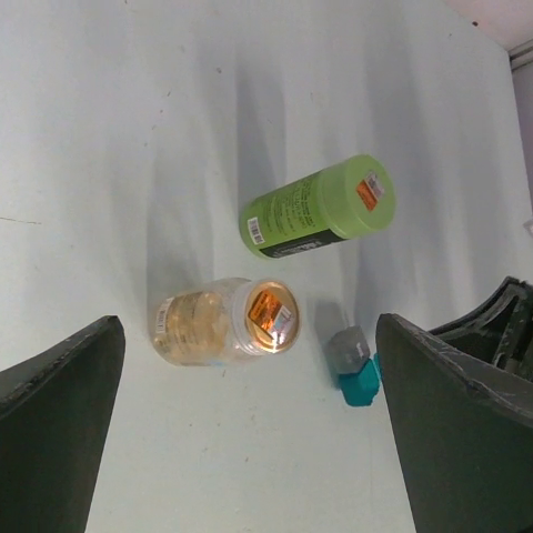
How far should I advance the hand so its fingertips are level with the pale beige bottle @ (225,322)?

5.5 cm.

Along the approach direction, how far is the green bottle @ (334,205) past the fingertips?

13.5 cm.

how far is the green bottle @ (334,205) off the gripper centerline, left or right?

Right: 5.1 cm.

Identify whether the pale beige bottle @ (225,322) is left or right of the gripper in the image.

Left.

